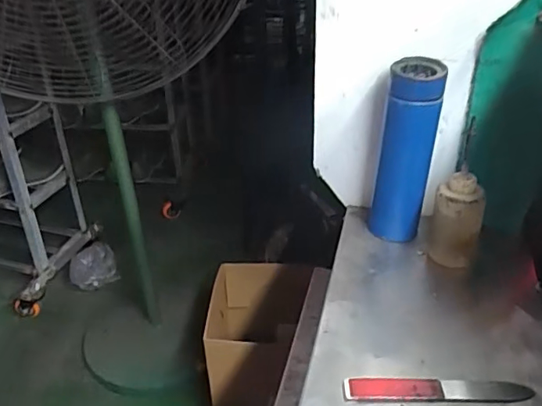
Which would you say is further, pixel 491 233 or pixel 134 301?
pixel 134 301

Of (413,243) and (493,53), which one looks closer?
(493,53)

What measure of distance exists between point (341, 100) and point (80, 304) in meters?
1.300

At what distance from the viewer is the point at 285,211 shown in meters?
1.590

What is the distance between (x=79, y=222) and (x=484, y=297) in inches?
57.14

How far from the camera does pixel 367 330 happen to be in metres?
0.569

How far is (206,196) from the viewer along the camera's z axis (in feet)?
6.301

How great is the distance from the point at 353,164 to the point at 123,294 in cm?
119.1

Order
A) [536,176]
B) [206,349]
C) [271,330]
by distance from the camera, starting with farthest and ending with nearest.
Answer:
[271,330]
[206,349]
[536,176]

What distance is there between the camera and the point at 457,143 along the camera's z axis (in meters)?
0.693

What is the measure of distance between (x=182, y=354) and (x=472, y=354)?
985 mm

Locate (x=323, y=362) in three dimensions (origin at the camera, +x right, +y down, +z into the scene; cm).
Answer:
(5.2, 16.0, 53.6)

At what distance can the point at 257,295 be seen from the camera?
1296 mm

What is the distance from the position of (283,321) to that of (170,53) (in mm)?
675

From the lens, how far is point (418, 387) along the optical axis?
502mm

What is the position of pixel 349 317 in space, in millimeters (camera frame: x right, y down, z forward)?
(86, 125, 586)

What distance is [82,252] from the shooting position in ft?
5.813

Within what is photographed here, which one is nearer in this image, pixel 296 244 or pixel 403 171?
pixel 403 171

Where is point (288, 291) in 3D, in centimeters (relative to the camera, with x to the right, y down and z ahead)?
(4.1, 21.2, 127.4)

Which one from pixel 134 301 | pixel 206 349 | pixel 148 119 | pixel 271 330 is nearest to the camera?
pixel 206 349

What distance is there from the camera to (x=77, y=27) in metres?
1.013

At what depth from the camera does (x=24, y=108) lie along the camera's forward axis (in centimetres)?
147.6

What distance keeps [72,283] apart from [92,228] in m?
0.245
